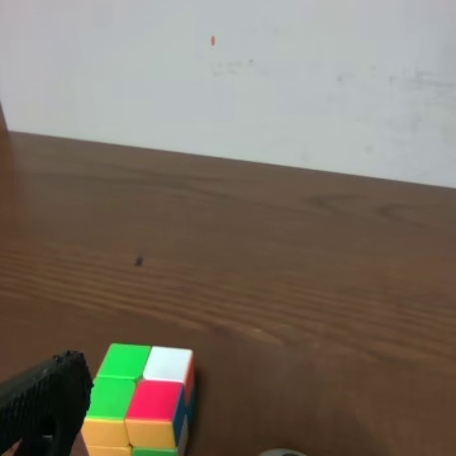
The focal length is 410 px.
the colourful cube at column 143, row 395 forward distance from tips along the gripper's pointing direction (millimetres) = 86
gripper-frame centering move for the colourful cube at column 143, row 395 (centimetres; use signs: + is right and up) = -7, -10
